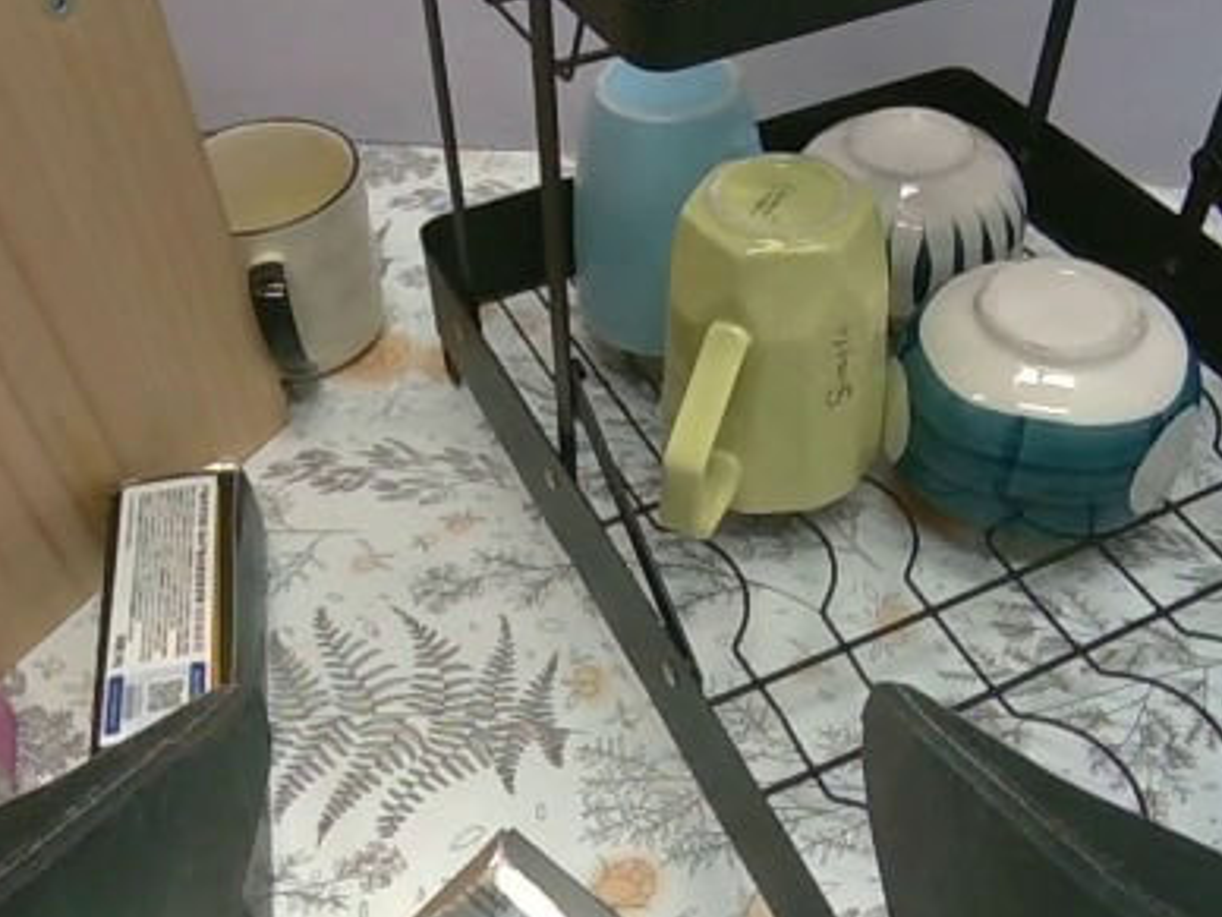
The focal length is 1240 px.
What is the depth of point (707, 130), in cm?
46.2
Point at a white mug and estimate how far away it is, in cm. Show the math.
Location: (294, 193)
Edges: (273, 121), (341, 364)
Apparent size = sqrt((341 - 273)^2 + (364 - 121)^2) = 252 px
True size: about 11.3 cm
Depth = focal length * true size / apparent size = 1240 * 11.3 / 252 = 55.6 cm
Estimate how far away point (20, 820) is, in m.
0.098
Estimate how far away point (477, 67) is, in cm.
67.1
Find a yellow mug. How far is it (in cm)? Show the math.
Location: (782, 386)
Edges: (784, 155), (784, 512)
Apparent size = 512 - 155 = 357 px
True size: about 12.4 cm
Depth = focal length * true size / apparent size = 1240 * 12.4 / 357 = 43.1 cm
